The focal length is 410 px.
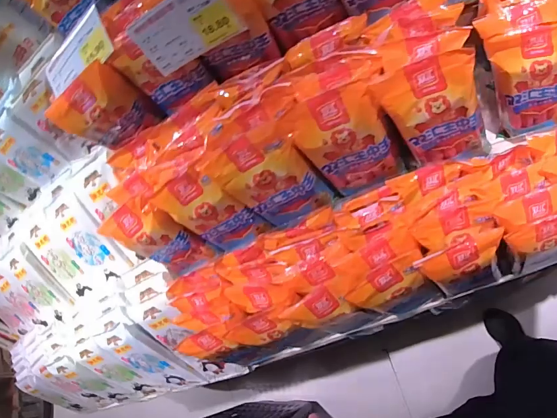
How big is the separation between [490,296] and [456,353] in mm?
285

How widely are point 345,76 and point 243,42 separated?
16.4 cm

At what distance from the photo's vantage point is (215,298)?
0.721 meters

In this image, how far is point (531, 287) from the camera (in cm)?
129.2

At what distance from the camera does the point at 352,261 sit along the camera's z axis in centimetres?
60.0

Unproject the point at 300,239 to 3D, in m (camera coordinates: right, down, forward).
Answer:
(0.037, 0.049, 0.666)

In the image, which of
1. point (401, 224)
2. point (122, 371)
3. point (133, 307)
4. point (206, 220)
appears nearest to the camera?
point (401, 224)

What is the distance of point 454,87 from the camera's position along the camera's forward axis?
477 mm

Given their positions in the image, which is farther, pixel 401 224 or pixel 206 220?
pixel 206 220

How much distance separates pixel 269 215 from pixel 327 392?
1198mm

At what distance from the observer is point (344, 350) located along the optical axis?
5.467 ft

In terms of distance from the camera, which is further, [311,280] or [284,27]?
[311,280]

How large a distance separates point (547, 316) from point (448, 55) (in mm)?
1367

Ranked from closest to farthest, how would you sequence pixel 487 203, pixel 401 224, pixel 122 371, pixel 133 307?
pixel 487 203 → pixel 401 224 → pixel 133 307 → pixel 122 371

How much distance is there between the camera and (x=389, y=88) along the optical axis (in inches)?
19.51

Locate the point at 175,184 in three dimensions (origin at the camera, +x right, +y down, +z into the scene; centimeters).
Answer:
(-16.1, -3.9, 61.2)

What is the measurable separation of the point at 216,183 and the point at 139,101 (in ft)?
0.664

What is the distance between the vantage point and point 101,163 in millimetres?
720

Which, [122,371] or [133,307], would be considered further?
[122,371]

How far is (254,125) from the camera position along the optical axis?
0.573m

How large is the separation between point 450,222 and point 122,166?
57.3 centimetres

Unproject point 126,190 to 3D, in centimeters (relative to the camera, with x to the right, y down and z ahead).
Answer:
(-28.1, -3.8, 69.9)

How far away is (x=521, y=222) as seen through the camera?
1.661 feet
